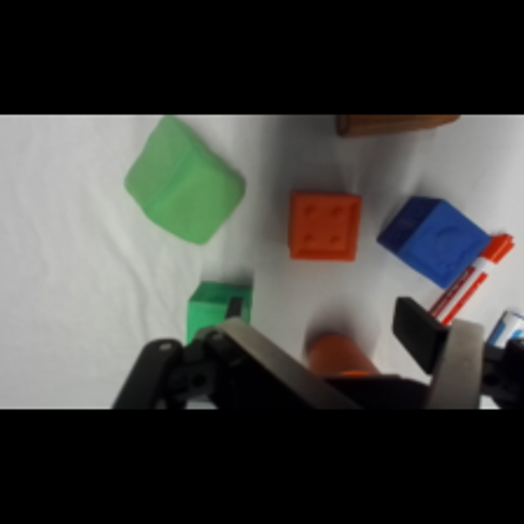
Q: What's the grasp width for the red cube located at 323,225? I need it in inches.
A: 2.3in
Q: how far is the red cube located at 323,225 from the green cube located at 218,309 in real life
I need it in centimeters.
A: 12.0cm
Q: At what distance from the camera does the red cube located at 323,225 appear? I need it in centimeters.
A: 24.0cm
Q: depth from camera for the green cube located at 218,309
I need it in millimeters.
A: 259mm
